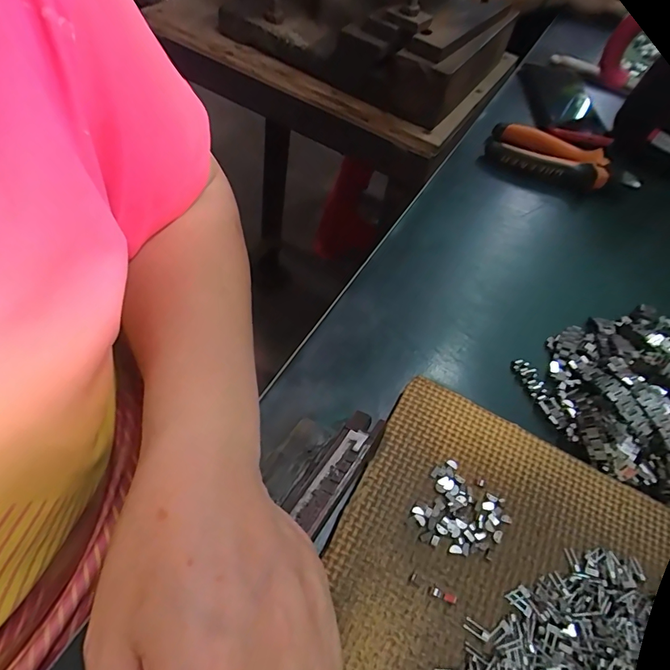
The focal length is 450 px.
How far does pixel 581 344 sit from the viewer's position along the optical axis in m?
0.315

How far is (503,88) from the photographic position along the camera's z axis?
0.573 metres

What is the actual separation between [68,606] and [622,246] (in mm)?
536

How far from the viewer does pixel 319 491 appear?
0.231 m

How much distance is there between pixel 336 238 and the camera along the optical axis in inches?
54.06

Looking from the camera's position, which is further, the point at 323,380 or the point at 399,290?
the point at 399,290

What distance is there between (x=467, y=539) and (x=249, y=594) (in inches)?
5.00

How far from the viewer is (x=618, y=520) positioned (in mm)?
255

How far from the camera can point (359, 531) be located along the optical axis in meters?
0.230

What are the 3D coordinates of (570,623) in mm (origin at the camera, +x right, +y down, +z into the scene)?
(114, 139, 216)

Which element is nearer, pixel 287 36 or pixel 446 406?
pixel 446 406

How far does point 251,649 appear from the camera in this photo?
0.468ft

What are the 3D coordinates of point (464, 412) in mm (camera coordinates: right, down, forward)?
(80, 48, 277)

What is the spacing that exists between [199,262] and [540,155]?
35.3cm

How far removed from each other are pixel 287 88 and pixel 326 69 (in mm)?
49

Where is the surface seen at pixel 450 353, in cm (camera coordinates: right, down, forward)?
(8.1, 1.3, 31.5)

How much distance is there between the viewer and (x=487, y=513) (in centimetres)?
24.2

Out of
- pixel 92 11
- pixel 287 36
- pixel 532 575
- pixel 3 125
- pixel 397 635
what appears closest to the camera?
pixel 3 125

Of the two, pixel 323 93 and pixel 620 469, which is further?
pixel 323 93

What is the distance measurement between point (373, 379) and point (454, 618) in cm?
13.7

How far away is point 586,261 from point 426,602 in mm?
356

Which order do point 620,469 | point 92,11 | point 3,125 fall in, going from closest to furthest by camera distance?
point 3,125 < point 92,11 < point 620,469

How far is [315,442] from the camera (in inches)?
10.25
